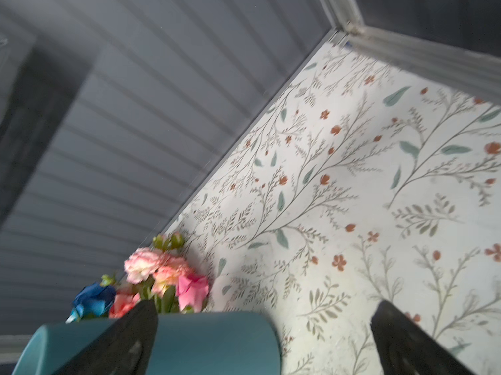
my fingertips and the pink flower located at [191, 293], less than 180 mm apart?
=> No.
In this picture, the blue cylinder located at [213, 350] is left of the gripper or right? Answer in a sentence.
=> The blue cylinder located at [213, 350] is positioned to the gripper's left.
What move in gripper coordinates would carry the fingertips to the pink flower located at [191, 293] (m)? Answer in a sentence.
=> In the end effector's own frame, reaching the pink flower located at [191, 293] takes a move of 0.117 m to the left, 0.201 m down and 0.174 m forward.
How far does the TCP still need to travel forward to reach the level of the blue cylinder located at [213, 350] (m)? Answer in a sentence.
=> The forward distance from the fingertips along the tool axis to the blue cylinder located at [213, 350] is 0.055 m.
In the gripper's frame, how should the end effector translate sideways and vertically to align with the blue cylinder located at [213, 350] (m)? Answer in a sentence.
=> The alignment correction needed for the blue cylinder located at [213, 350] in the gripper frame is 0.049 m to the left and 0.124 m down.
